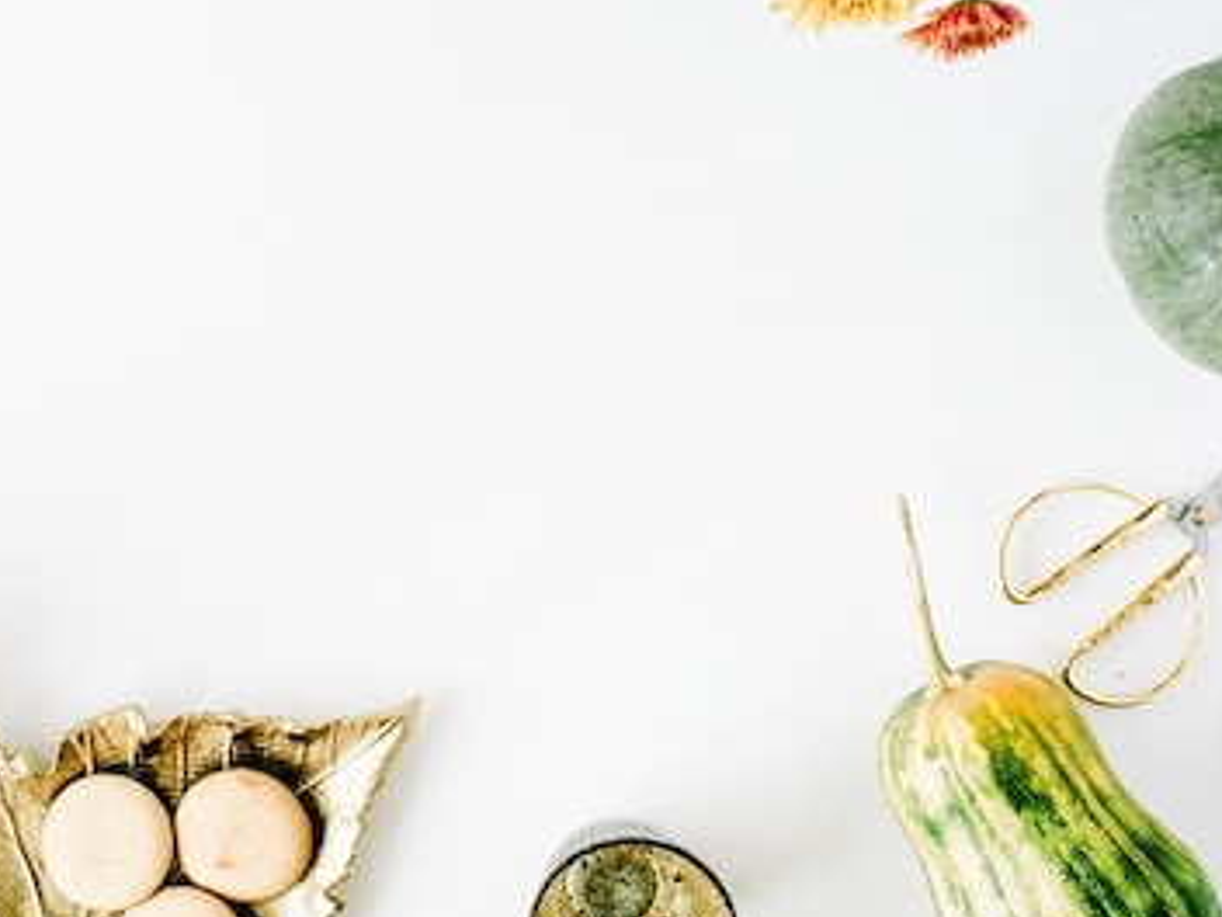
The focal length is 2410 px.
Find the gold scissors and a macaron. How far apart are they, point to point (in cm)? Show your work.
Gold scissors: pixel (1123, 536), depth ~ 90.4 cm
Macaron: pixel (241, 835), depth ~ 91.4 cm
Offset in the image plane ~ 35.1 cm
Depth offset = 91.4 - 90.4 = 1.0 cm
Straight-line distance = sqrt(offset in the image plane**2 + depth offset**2) = sqrt(35.1**2 + 1.0**2) = 35.1 cm
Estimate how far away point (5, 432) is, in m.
0.953
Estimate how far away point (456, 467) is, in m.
0.936
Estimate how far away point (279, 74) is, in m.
0.945
